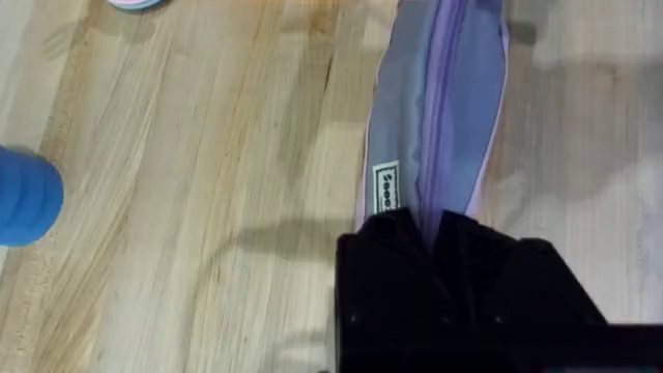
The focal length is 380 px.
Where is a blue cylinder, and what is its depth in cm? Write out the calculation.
Location: (31, 180)
Edge pixels: (31, 155), (31, 241)
Span in the image = 241 - 155 = 86 px
Physical span ≈ 6.6 cm
Depth = focal length · physical span / span in the image = 380 · 6.6 / 86 = 29.2 cm
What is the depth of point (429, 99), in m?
0.17
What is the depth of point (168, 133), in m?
0.30
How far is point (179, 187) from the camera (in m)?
0.29
